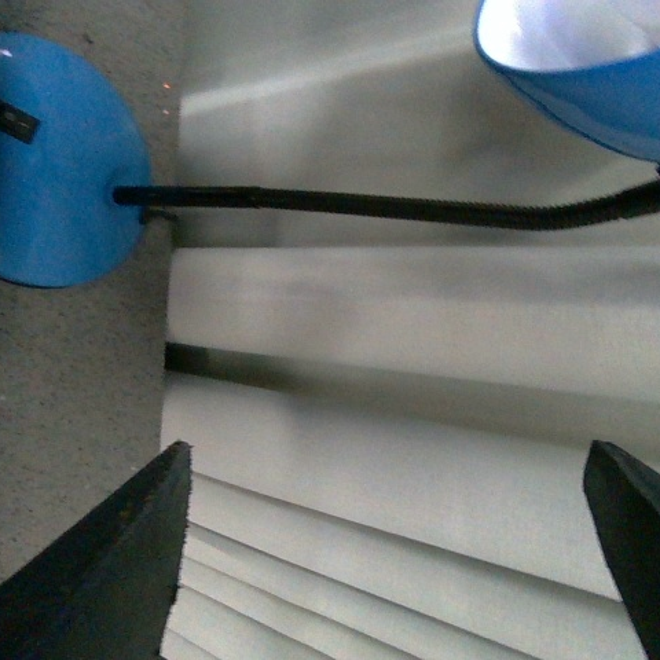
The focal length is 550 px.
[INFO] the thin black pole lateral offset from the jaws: right 10.0 cm
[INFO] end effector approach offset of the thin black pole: 11.2 cm
